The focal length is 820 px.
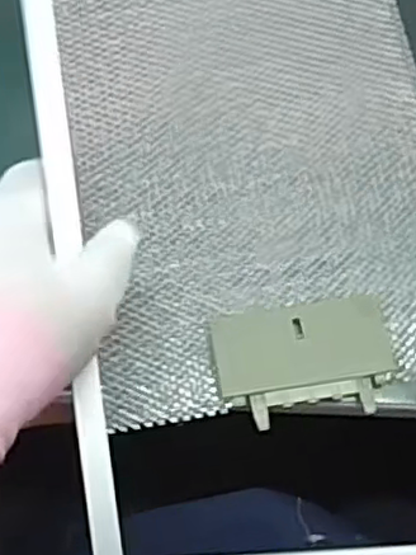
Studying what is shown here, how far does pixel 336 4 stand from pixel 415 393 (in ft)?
0.764

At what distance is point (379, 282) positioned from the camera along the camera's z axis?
420mm

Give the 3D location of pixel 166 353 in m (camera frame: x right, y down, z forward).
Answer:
(-0.020, 0.037, 0.402)

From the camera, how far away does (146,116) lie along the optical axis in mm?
454

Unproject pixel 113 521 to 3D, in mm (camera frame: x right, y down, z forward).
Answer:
(-38, 99, 333)

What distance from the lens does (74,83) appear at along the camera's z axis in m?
0.453

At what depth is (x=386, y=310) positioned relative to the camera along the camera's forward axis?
0.414m

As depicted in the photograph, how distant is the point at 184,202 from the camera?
0.435 m

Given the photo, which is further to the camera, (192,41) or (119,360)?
(192,41)

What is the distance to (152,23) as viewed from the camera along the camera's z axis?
48.0 cm

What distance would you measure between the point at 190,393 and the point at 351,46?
22.3cm

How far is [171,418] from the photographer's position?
1.285ft

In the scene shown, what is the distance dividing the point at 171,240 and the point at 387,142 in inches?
5.13

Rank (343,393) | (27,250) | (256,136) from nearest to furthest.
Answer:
(27,250) → (343,393) → (256,136)

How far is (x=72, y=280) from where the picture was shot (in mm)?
319

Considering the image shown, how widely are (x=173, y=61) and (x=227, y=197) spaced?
0.305 feet

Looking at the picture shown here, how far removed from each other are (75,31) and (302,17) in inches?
5.21

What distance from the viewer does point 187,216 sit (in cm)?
43.1

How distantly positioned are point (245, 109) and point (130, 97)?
0.213 feet

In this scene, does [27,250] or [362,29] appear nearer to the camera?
[27,250]

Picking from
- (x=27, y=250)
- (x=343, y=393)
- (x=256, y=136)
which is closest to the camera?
(x=27, y=250)

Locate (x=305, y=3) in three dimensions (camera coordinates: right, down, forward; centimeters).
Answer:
(5.7, -16.2, 48.4)
